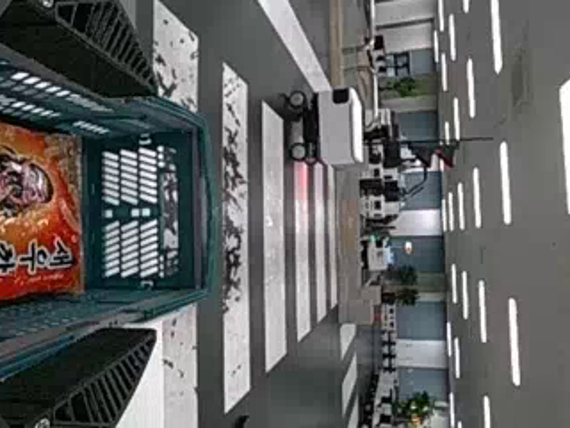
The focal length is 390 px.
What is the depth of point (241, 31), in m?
2.876
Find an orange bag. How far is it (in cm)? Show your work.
Pixel: (31, 209)
Edge pixels: (31, 129), (31, 295)
Size in the image = 295 − 129 = 166 px
True size ≈ 15.5 cm
Depth = focal length × true size / size in the image = 390 × 15.5 / 166 = 36.4 cm
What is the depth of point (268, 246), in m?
3.278
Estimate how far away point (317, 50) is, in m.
5.518
